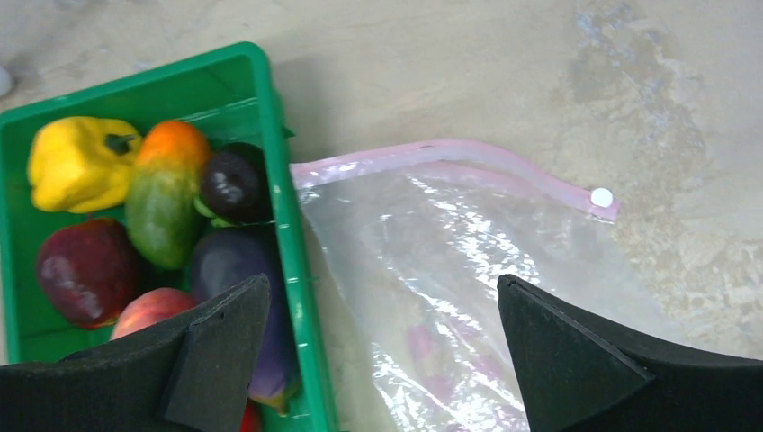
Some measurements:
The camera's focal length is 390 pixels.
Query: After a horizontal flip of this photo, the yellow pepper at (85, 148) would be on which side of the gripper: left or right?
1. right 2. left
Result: 1
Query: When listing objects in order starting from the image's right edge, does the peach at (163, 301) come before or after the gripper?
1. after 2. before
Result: 1
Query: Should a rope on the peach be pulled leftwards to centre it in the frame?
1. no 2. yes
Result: 1
